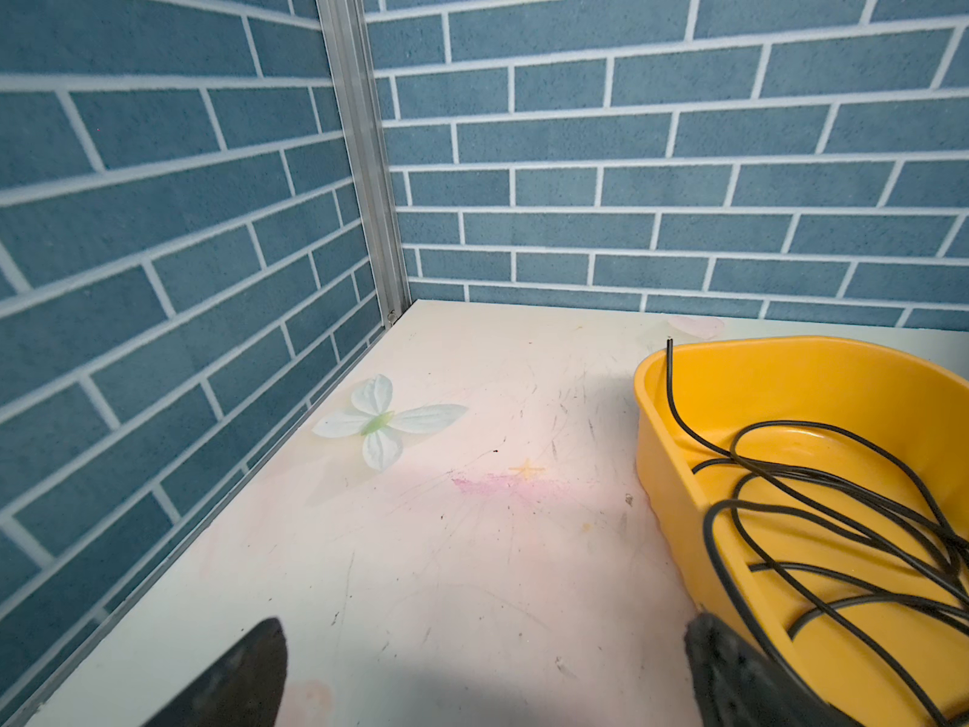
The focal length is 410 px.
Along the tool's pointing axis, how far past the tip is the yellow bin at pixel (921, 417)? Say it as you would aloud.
Fourteen centimetres

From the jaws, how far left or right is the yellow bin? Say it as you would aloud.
Right by twenty-five centimetres

